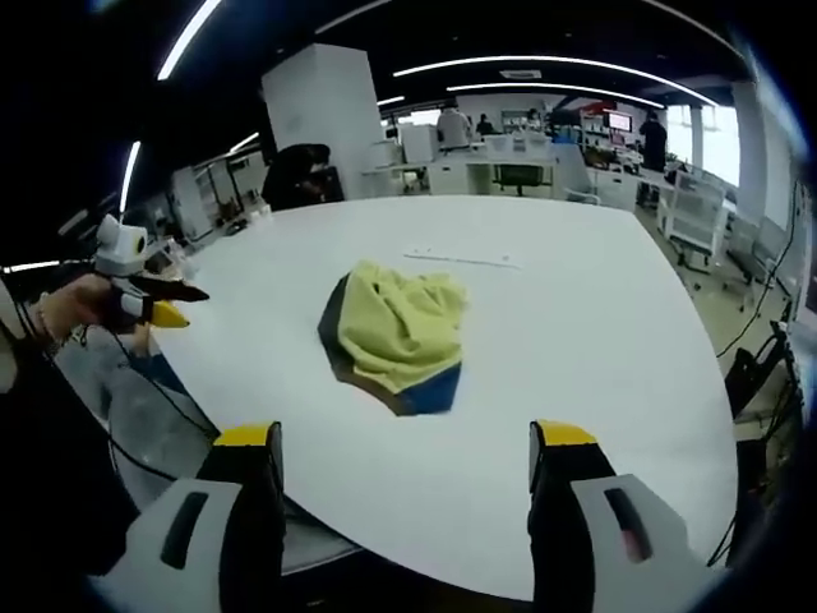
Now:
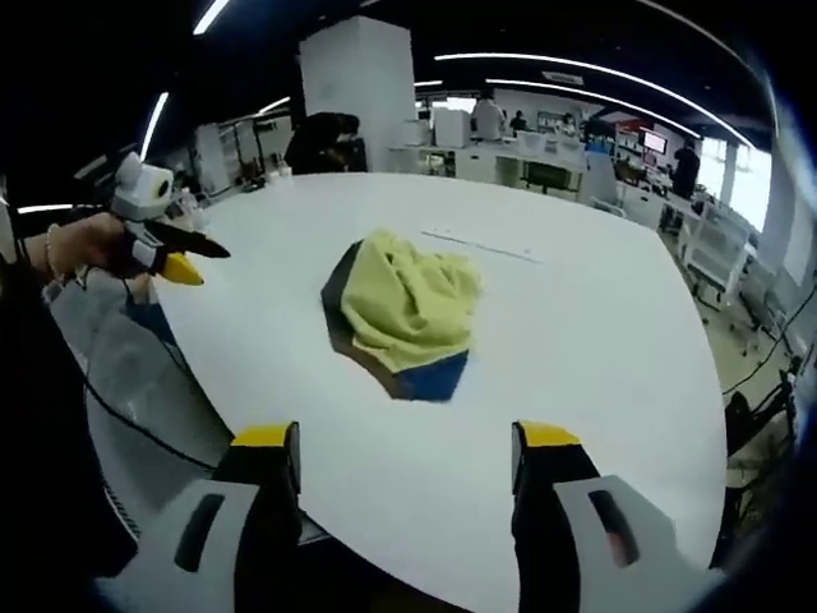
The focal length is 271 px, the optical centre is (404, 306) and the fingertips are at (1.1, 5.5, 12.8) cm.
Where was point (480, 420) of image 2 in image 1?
[484, 424]
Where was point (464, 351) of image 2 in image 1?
[456, 364]
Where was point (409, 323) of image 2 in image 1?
[403, 346]
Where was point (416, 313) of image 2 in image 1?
[408, 336]
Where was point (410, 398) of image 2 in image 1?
[413, 414]
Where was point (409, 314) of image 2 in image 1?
[401, 338]
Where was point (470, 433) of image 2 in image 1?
[473, 437]
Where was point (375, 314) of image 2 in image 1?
[372, 343]
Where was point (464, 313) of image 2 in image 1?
[451, 328]
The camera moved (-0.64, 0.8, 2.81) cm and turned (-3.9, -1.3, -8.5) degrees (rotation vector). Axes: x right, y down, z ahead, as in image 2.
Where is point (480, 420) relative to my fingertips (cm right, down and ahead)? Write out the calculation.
Match in image 1: (484, 424)
Lens distortion: too large to triangulate
Depth by eye ≈ 26.8 cm
Right of the camera ≈ 8.3 cm
Down from the camera ≈ 12.4 cm
Offset = (right, down, depth) - fingertips = (8.3, 12.4, 26.8) - (1.1, 5.5, 12.8) = (7.2, 6.9, 14.0) cm
Between the fingers? no
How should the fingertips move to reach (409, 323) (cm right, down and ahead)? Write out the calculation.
Match in image 1: (403, 346)
Lens distortion: small
Without the rotation = (403, 346) rotated by (3.9, 1.3, 8.5) degrees = (405, 327)
Disparity in x = 405 - 409 = -4 px, too small to triangulate
Depth by eye ≈ 35.6 cm
Right of the camera = (x - centre x) · depth / focal length = (409 - 404) · 35.6 / 271 = 0.7 cm
Down from the camera = (y - centre y) · depth / focal length = (323 - 306) · 35.6 / 271 = 2.2 cm
Offset = (right, down, depth) - fingertips = (0.7, 2.2, 35.6) - (1.1, 5.5, 12.8) = (-0.4, -3.3, 22.8) cm
Between the fingers? no
